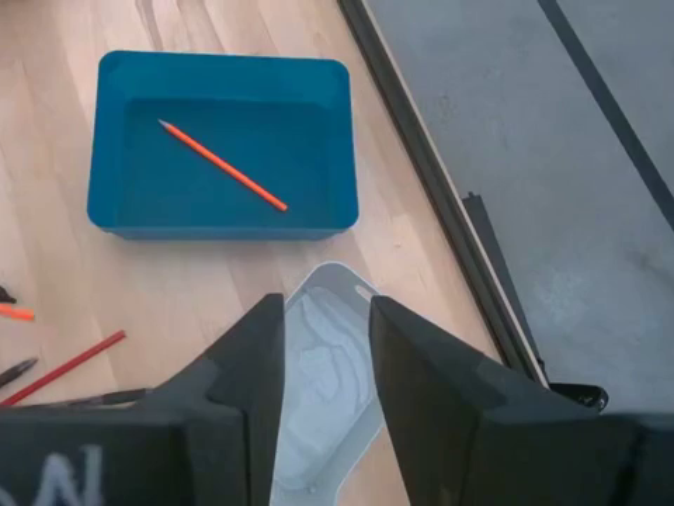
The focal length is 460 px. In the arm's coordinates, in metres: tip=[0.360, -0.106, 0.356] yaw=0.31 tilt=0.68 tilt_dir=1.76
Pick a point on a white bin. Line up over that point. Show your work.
White bin: at (323, 371)
Going straight down, the gripper lands at: (255, 383)
Offset right in the image ~ 0.069 m
Offset up in the image ~ 0.012 m
Image right, in the arm's axes = (cos(yaw), sin(yaw)) = (cos(0.31), sin(0.31)) = (0.952, 0.305)
Image up, in the arm's axes = (-sin(yaw), cos(yaw)) = (-0.305, 0.952)
Move = offset right * image right + offset up * image up = 0.069 * (0.952, 0.305) + 0.012 * (-0.305, 0.952) = (0.062, 0.032) m
Goal = tip + move = (0.360, -0.106) + (0.062, 0.032) = (0.422, -0.074) m
Distance to move = sqrt(0.062**2 + 0.032**2) = 0.070 m
Lined up already (within 0.02 m)? 0.070 >= 0.02, so no
